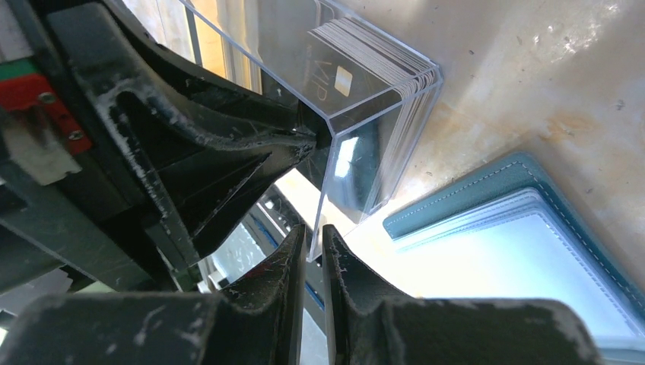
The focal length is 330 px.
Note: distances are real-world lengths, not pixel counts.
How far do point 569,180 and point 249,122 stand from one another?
0.380 ft

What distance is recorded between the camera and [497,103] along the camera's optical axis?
0.396 ft

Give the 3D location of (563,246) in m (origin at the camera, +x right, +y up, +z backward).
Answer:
(0.085, -0.022, -0.114)

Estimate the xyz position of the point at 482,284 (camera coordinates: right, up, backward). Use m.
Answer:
(0.075, -0.047, -0.153)

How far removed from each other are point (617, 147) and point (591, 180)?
0.014 meters

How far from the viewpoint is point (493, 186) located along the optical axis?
5.16 inches

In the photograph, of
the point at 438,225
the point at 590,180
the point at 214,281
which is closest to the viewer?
the point at 590,180

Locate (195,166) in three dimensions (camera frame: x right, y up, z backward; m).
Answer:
(-0.045, 0.007, -0.116)

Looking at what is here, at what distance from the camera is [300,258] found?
11.7 cm

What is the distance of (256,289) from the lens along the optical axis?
0.077 meters

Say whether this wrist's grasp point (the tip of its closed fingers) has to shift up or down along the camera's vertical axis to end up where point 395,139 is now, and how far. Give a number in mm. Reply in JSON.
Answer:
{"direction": "up", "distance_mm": 39}

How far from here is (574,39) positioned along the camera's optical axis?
95 millimetres

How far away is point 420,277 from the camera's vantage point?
0.188m

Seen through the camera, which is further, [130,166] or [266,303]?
[130,166]

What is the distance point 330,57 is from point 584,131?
93 millimetres

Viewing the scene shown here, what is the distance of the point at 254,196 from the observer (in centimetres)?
15.4

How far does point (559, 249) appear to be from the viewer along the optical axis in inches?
4.56

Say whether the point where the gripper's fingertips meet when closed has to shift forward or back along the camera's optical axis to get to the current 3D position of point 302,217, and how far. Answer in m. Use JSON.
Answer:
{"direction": "forward", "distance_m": 0.161}

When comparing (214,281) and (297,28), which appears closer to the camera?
(297,28)

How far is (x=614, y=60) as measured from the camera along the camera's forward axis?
9.1 centimetres

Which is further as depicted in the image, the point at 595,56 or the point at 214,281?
the point at 214,281

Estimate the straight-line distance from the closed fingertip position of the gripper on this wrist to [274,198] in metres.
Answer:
0.199

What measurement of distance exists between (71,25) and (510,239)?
0.152 m

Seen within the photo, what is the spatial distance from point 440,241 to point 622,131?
3.34 inches

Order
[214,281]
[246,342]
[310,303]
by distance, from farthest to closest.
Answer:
[214,281]
[310,303]
[246,342]

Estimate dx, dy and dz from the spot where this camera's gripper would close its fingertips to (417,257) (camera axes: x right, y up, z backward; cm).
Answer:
(5.6, -2.0, -3.2)

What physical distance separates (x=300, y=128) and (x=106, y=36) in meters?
0.098
